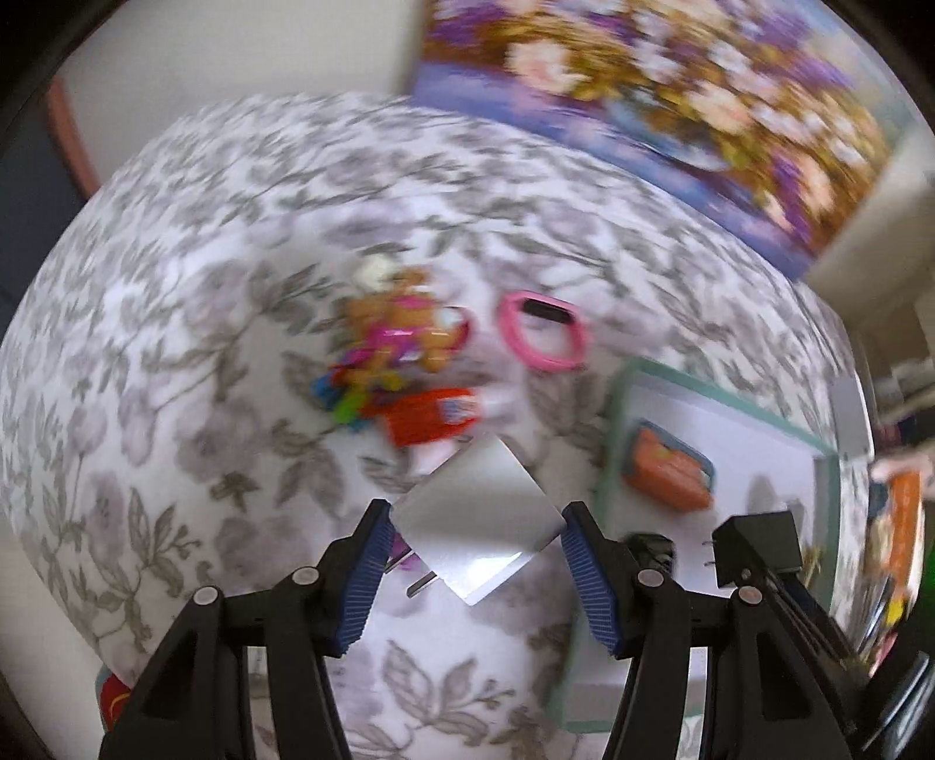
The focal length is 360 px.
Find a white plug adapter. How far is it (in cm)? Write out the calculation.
Pixel: (477, 527)
Endpoints: (423, 563), (531, 476)
Size in the image = √((531 − 423)² + (563 − 476)²) = 139 px
Real size ≈ 4.0 cm
Distance = focal length × real size / size in the image = 360 × 4.0 / 139 = 10.4 cm
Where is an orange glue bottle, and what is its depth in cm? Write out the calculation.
Pixel: (433, 413)
Endpoints: (440, 389), (451, 437)
Size in the image = √((451 − 440)² + (437 − 389)²) = 49 px
Real size ≈ 2.7 cm
Distance = focal length × real size / size in the image = 360 × 2.7 / 49 = 19.8 cm
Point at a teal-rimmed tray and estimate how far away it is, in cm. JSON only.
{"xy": [725, 398], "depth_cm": 21.7}
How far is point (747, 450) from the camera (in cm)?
23.3
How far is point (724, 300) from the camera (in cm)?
28.6
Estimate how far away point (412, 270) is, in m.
0.17
